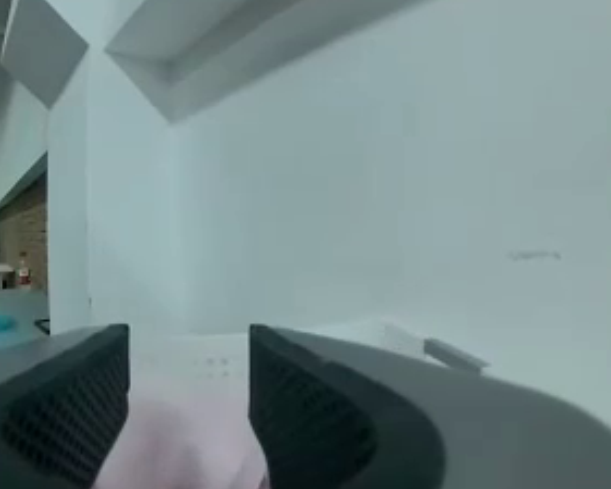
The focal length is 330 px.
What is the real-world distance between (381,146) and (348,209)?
87 millimetres

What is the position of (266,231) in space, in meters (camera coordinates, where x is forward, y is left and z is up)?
(0.509, 0.058, 0.019)

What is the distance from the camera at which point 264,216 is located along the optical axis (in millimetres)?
509

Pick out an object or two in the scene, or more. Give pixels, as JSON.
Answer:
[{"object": "pink clothes", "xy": [183, 457]}]

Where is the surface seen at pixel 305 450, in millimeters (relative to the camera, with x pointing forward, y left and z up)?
(84, -3, -54)

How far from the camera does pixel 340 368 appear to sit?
8.1 centimetres

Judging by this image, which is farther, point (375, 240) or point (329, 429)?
point (375, 240)

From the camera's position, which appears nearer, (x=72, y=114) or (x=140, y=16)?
(x=140, y=16)

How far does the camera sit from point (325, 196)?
17.55 inches

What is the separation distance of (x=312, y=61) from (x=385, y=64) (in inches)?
4.33

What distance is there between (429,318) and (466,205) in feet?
0.42

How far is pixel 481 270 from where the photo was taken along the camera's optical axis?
13.82 inches

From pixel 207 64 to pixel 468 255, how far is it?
528 mm

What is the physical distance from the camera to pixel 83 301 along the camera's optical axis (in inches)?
20.15

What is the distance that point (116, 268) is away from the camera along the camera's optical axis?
525mm

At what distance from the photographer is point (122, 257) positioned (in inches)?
21.13

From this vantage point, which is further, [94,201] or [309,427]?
[94,201]

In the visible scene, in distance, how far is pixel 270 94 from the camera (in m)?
0.47
